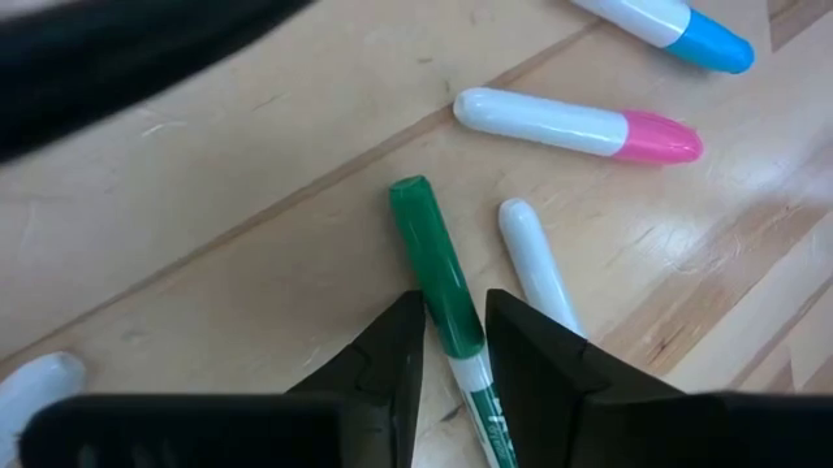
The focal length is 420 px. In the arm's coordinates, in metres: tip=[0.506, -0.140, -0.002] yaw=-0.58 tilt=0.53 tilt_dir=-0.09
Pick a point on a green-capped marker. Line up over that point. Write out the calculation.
Green-capped marker: pixel (436, 260)
Where the gripper would land: (458, 311)
Offset right in the picture ≈ -0.009 m
Offset up in the picture ≈ 0.016 m
Picture right, in the arm's axes = (cos(yaw), sin(yaw)) = (cos(-0.58), sin(-0.58)) = (0.836, -0.548)
Picture up, in the arm's axes = (-sin(yaw), cos(yaw)) = (0.548, 0.836)
Move = offset right * picture right + offset up * picture up = -0.009 * (0.836, -0.548) + 0.016 * (0.548, 0.836) = (0.001, 0.018) m
Goal = tip + move = (0.506, -0.140) + (0.001, 0.018) = (0.507, -0.122) m
Length of the move = sqrt(0.001^2 + 0.018^2) = 0.018 m
Lined up before moving (within 0.02 m)? 0.018 < 0.02, so yes
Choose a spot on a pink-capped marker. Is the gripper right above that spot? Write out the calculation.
Pink-capped marker: pixel (581, 126)
Where the gripper would land: (458, 311)
Offset right in the picture ≈ 0.033 m
Offset up in the picture ≈ 0.048 m
Picture right, in the arm's axes = (cos(yaw), sin(yaw)) = (cos(-0.58), sin(-0.58)) = (0.836, -0.548)
Picture up, in the arm's axes = (-sin(yaw), cos(yaw)) = (0.548, 0.836)
Move = offset right * picture right + offset up * picture up = 0.033 * (0.836, -0.548) + 0.048 * (0.548, 0.836) = (0.054, 0.022) m
Goal = tip + move = (0.506, -0.140) + (0.054, 0.022) = (0.560, -0.118) m
Length of the move = sqrt(0.054^2 + 0.022^2) = 0.058 m
Lined up (within 0.02 m)? 0.058 >= 0.02, so no
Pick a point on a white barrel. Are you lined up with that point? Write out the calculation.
White barrel: pixel (534, 265)
Where the gripper would land: (458, 311)
Offset right in the picture ≈ 0.020 m
Offset up in the picture ≈ 0.011 m
Picture right, in the arm's axes = (cos(yaw), sin(yaw)) = (cos(-0.58), sin(-0.58)) = (0.836, -0.548)
Picture up, in the arm's axes = (-sin(yaw), cos(yaw)) = (0.548, 0.836)
Move = offset right * picture right + offset up * picture up = 0.020 * (0.836, -0.548) + 0.011 * (0.548, 0.836) = (0.023, -0.002) m
Goal = tip + move = (0.506, -0.140) + (0.023, -0.002) = (0.529, -0.142) m
Length of the move = sqrt(0.023^2 + (-0.002)^2) = 0.023 m
Lined up (within 0.02 m)? 0.023 >= 0.02, so no
